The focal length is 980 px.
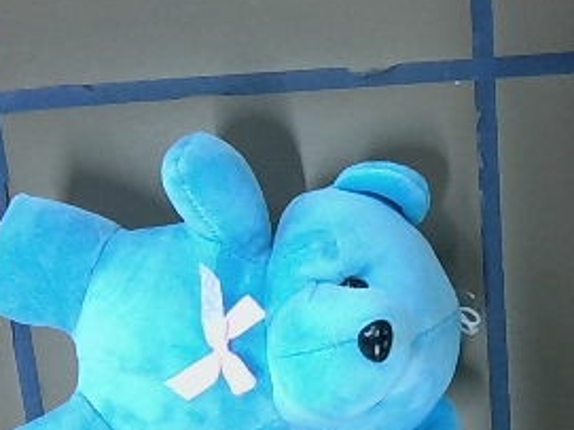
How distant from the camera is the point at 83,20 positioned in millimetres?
491

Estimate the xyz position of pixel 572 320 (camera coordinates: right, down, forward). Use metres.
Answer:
(0.138, 0.051, 0.462)

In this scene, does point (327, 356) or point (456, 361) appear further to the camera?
point (456, 361)

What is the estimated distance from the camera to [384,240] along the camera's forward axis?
0.424 metres

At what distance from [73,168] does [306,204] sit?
0.413 ft

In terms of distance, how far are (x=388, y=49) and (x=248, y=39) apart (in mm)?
66

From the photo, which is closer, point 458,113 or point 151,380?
point 151,380

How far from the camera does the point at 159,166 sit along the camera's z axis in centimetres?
48.9

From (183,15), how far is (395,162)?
12.0 centimetres

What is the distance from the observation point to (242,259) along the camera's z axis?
1.433 feet

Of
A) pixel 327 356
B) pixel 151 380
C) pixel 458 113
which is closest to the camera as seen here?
pixel 327 356

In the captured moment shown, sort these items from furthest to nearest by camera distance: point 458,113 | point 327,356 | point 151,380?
point 458,113 > point 151,380 > point 327,356

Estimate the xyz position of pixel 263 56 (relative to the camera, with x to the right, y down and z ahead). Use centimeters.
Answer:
(-1.0, -7.4, 47.7)

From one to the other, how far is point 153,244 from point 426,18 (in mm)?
163

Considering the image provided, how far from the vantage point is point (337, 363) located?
0.394 m

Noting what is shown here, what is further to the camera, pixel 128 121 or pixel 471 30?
pixel 128 121

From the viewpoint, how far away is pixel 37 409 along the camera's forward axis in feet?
1.682

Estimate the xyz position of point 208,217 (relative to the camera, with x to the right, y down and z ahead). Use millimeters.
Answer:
(-32, 1, 424)

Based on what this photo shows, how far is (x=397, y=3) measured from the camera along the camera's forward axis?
18.30 inches

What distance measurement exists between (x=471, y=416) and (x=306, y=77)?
0.601 ft

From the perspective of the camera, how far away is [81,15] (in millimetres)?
491

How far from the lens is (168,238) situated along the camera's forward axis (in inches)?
17.73

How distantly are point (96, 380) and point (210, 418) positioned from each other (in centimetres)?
5.3
